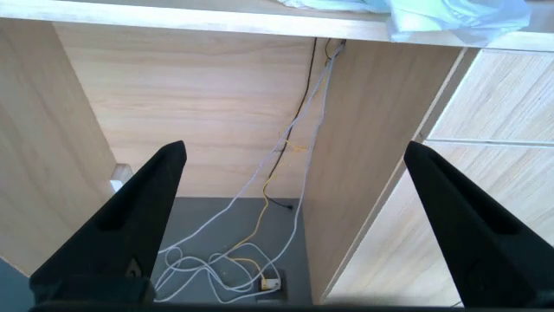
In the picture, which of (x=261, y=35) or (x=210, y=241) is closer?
(x=261, y=35)

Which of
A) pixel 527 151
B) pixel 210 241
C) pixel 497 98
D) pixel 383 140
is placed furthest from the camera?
pixel 210 241

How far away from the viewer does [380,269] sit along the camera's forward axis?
705 millimetres

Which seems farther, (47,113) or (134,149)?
(134,149)

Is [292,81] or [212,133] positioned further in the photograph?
[212,133]

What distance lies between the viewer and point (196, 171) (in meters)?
1.138

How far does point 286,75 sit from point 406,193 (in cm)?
51.8

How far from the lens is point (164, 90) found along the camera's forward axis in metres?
0.882

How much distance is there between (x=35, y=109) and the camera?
27.48 inches

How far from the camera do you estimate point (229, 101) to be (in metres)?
0.914

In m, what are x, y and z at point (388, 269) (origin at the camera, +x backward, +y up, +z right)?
(-0.702, -0.255, 0.271)

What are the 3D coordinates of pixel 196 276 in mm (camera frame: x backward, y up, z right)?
(-1047, -408, -285)

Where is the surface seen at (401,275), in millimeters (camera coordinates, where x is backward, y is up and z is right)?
(-731, -280, 315)

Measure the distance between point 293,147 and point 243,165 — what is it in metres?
0.213

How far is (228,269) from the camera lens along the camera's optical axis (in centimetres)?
106.8

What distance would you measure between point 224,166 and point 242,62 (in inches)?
17.18

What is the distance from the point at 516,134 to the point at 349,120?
0.340m

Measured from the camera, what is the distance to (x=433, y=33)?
0.284 metres

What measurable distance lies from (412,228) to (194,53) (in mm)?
697

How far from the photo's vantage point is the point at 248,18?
0.872 ft

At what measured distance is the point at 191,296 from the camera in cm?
101.3

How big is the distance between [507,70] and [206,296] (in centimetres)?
102.6

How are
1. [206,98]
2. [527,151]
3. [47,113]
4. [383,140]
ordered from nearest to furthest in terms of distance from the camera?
[527,151], [383,140], [47,113], [206,98]
